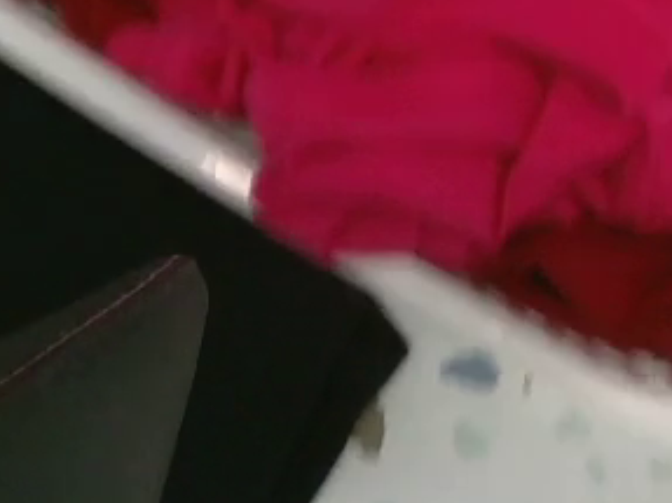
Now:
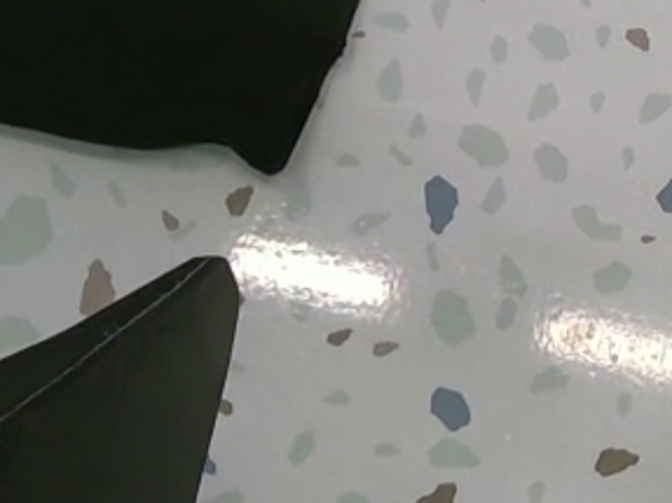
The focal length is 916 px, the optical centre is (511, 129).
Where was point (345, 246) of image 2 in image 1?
out of view
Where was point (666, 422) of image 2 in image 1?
out of view
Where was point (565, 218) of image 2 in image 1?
out of view
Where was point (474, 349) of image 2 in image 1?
out of view
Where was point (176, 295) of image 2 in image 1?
on the gripper
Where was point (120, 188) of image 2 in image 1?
out of view
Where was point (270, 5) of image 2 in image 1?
out of view
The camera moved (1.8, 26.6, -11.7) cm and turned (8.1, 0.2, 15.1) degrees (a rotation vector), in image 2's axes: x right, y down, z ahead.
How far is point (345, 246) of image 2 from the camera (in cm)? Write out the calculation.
Match in image 1: out of view, so can't triangulate
Estimated depth ≈ 33.2 cm
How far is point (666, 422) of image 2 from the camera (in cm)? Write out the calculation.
Match in image 1: out of view, so can't triangulate
Estimated depth ≈ 31.9 cm
